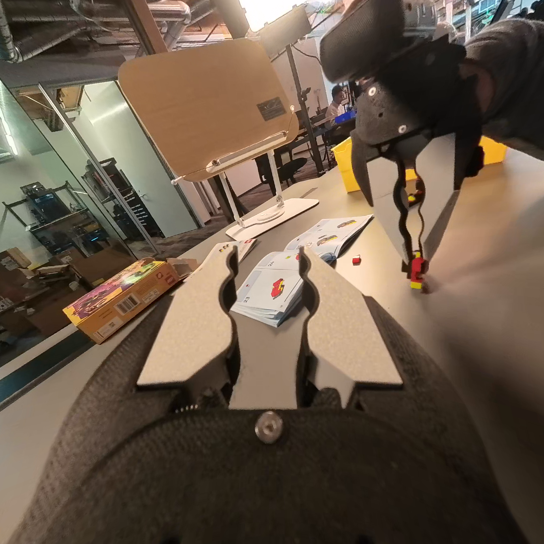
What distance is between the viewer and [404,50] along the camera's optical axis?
157 mm

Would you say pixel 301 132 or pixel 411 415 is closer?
pixel 411 415

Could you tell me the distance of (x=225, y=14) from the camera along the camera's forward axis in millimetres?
699

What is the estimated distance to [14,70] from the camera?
250.4 centimetres

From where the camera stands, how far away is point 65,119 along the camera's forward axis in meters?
2.910

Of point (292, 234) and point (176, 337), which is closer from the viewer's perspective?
point (176, 337)

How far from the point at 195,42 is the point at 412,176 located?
529.7 cm

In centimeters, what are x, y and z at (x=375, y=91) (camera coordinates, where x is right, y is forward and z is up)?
(8.5, 18.8, 14.8)

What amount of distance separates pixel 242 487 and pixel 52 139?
17.341ft

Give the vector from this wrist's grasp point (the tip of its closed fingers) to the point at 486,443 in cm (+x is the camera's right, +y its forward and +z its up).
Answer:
(10.9, -3.6, -10.3)

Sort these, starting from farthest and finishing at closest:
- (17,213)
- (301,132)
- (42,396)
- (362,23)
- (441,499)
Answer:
1. (17,213)
2. (301,132)
3. (42,396)
4. (362,23)
5. (441,499)

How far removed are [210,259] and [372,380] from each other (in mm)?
443

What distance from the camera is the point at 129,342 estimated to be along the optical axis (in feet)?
0.241

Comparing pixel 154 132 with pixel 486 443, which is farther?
pixel 154 132

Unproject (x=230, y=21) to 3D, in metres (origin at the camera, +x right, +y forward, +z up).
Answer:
(-0.131, 0.718, 0.789)

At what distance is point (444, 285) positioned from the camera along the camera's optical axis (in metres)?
0.211

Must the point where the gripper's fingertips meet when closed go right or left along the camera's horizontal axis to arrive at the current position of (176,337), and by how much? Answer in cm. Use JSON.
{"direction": "left", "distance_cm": 3.2}

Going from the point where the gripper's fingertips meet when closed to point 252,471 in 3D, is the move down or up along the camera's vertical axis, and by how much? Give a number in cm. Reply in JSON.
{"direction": "down", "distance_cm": 5.3}

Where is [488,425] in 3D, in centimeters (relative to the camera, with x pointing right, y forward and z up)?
(11.5, 12.2, -8.2)

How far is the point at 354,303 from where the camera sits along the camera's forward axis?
0.296ft

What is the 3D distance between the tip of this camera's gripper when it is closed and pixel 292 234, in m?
0.303

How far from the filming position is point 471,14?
13.279 ft

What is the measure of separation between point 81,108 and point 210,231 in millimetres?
2903

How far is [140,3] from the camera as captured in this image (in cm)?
221.0

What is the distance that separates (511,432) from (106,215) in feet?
17.496

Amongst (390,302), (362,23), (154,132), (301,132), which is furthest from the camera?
(301,132)

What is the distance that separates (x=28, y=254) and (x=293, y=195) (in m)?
5.317
